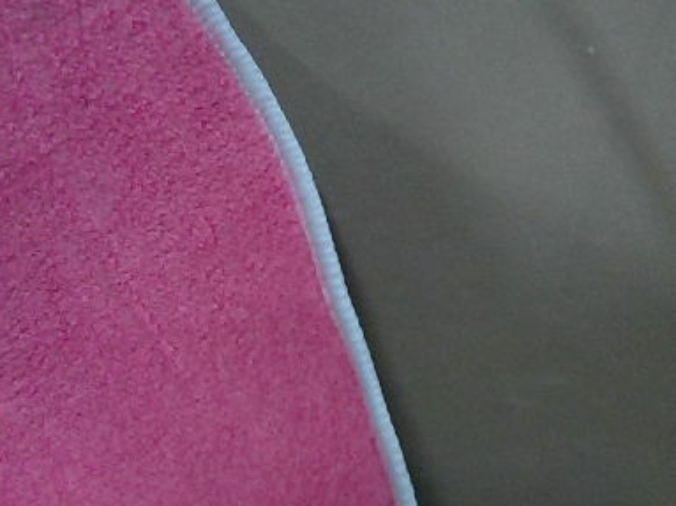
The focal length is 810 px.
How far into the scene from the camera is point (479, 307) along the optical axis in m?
0.224

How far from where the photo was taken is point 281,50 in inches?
8.27

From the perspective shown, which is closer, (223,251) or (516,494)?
(223,251)

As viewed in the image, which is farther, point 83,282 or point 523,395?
point 523,395

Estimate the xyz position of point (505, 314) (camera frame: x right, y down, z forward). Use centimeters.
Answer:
(4.6, 1.7, 22.3)

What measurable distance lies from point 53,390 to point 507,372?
0.121 metres

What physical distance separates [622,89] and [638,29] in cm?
1.5

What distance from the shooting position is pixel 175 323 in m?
0.207

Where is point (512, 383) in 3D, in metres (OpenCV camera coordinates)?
(0.049, 0.036, 0.227)

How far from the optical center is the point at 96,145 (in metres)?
0.205

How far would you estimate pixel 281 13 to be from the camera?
20.8cm

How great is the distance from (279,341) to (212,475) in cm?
3.8

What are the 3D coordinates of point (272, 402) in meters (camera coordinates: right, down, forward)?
(-0.016, 0.038, 0.207)

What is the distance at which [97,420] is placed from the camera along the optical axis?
0.211m

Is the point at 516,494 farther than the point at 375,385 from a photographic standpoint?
Yes

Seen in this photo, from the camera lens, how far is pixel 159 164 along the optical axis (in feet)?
0.675

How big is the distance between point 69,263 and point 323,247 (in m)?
0.064

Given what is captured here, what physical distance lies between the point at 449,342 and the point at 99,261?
0.096 metres

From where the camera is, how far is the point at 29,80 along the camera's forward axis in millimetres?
204

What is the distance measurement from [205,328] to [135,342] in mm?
18

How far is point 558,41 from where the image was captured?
0.674 feet
